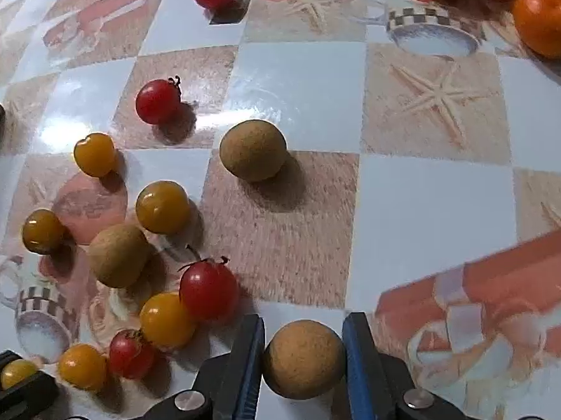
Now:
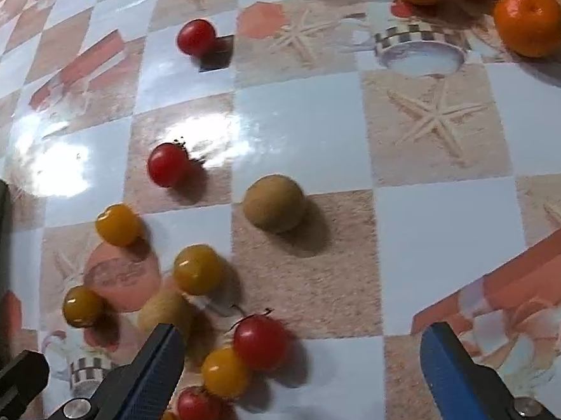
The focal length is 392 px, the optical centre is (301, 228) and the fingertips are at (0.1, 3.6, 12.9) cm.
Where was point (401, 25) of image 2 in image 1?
[418, 7]
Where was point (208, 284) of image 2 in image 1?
[168, 223]
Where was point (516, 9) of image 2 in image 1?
[537, 4]
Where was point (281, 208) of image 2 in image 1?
[258, 153]
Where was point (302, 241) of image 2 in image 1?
[275, 195]
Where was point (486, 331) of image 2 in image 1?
[460, 325]
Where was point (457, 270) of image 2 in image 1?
[438, 254]
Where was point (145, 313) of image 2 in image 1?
[97, 240]
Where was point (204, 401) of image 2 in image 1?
[138, 347]
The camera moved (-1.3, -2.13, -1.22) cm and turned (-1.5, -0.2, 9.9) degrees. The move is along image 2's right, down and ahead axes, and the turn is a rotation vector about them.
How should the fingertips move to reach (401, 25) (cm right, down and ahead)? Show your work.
Match in image 1: (418, 7)
Lens distortion: too large to triangulate
Depth by eye ≈ 18.7 cm
Right of the camera ≈ 5.4 cm
Down from the camera ≈ -11.1 cm
Offset = (right, down, depth) − fingertips = (5.4, -11.1, 18.7) − (0.1, 3.6, 12.9) = (5.3, -14.7, 5.8) cm
Is that point where the fingertips would close? no
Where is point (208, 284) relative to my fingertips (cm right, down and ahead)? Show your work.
Match in image 1: (168, 223)
Lens distortion: small
With the camera's turn undone = (168, 223) rotated by (1.5, 0.2, -9.9) degrees = (170, 236)
Disparity in y = 236 − 284 = -48 px
Pixels from centre = 236 − 228 = 8 px
Depth = (focal length × move down − pixels from centre × move ahead) ÷ disparity = (392 × (-2.13) − 8 × (-1.22)) ÷ (-48) = (-834.96 − (-9.76)) ÷ (-48) = -825.2 ÷ (-48) = 17.2 cm
Right of the camera = (x − centre x) × depth ÷ focal length = (208 − 301) × 17.2 ÷ 392 = -4.1 cm
Down from the camera = (y − centre y) × depth ÷ focal length = (284 − 228) × 17.2 ÷ 392 = 2.5 cm
Offset = (right, down, depth) − fingertips = (-4.1, 2.5, 17.2) − (0.1, 3.6, 12.9) = (-4.2, -1.1, 4.3) cm
Is that point where the fingertips would close? no
